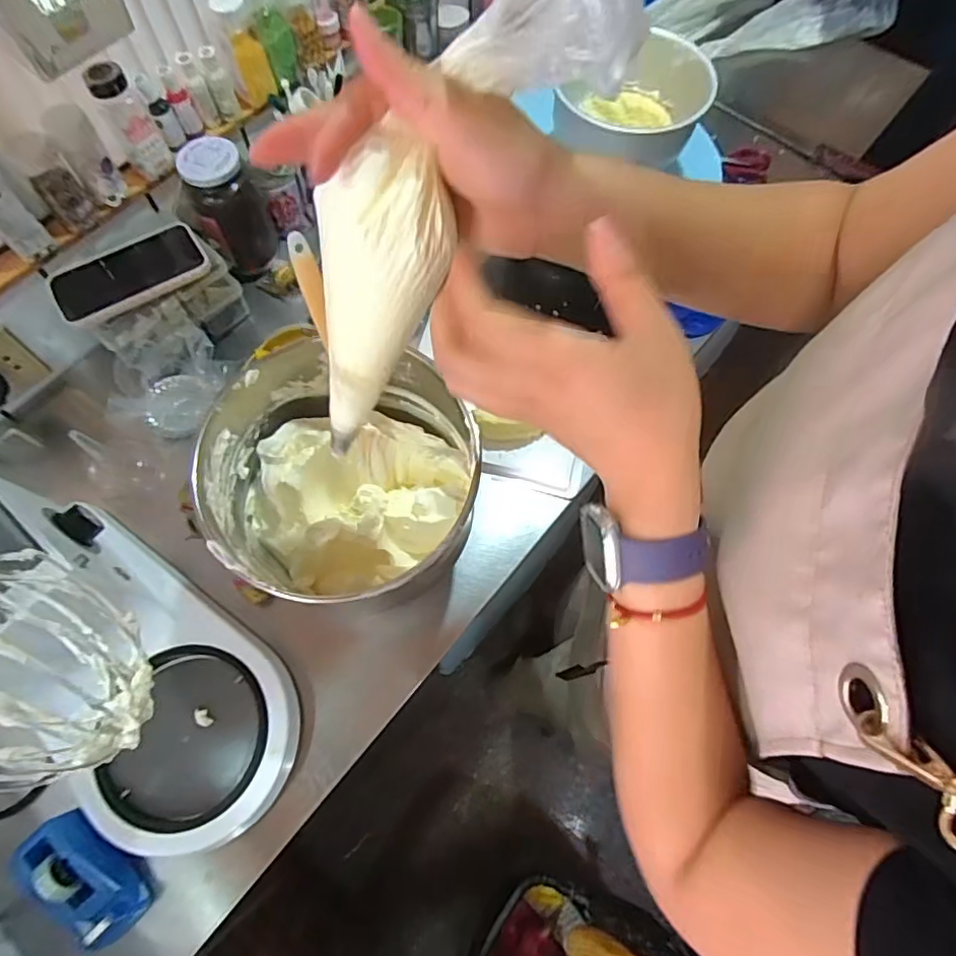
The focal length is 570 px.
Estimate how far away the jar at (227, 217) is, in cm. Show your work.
Edge pixels: (183, 144), (263, 274)
Real span: about 19.5 cm
Apparent span = sqrt((263 - 183)^2 + (274 - 144)^2) = 153 px
Distance = focal length * real span / apparent span = 570 * 19.5 / 153 = 72.6 cm
